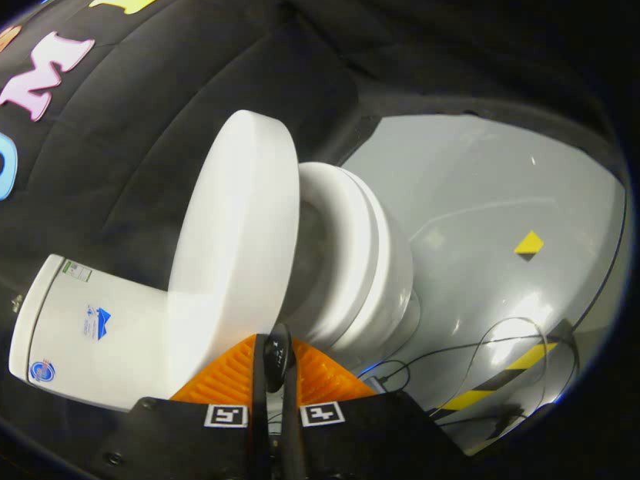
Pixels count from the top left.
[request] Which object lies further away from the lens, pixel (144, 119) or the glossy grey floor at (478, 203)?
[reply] Pixel (144, 119).
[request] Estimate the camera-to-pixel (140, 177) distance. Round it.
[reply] Roughly 62 centimetres.
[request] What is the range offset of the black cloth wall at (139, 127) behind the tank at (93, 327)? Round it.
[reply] Roughly 24 centimetres.
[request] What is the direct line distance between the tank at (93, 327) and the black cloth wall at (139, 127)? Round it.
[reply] Roughly 63 centimetres.
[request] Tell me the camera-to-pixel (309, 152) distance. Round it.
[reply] Roughly 85 centimetres.
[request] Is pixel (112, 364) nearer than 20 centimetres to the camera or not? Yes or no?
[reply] No.
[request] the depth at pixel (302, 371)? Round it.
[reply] Roughly 10 centimetres.
